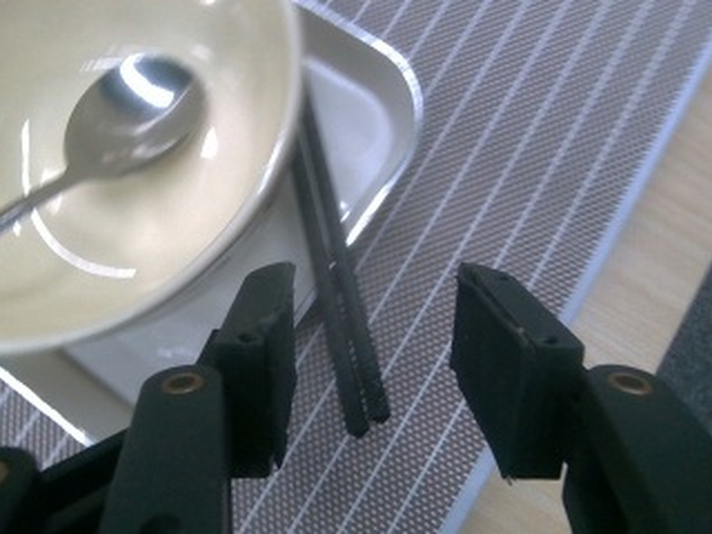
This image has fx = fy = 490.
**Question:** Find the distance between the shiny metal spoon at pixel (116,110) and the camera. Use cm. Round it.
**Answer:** ~14 cm

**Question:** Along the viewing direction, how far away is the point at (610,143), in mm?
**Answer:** ~176 mm

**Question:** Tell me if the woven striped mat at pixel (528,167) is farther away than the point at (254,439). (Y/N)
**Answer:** Y

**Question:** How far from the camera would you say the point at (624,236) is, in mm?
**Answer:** ~188 mm

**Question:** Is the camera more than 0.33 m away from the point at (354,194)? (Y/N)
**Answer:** N

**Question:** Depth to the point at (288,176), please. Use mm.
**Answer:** ~170 mm

